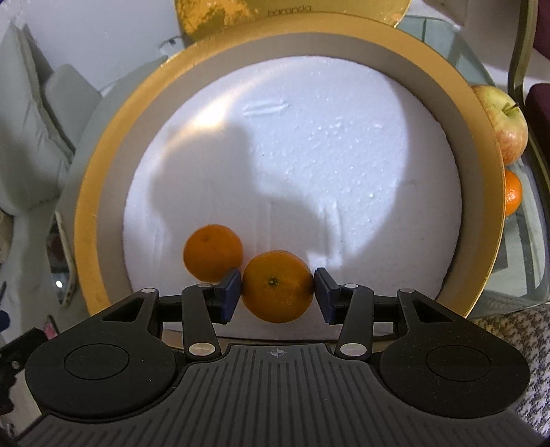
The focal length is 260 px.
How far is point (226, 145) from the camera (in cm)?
25.4
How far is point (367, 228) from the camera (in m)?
0.184
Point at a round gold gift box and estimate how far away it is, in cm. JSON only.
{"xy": [373, 44], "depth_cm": 21.1}
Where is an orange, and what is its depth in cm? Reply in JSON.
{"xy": [212, 250], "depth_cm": 17.9}
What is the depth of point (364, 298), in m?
0.086
